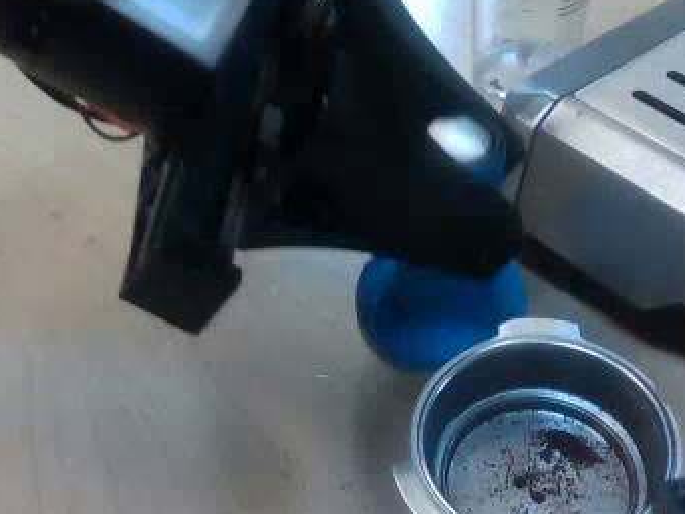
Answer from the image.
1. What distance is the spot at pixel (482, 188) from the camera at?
31.1 centimetres
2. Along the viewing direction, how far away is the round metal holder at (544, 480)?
28.7 centimetres
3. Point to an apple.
I can't find the apple in this picture.
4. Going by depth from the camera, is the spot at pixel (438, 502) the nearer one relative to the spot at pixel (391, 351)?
Yes
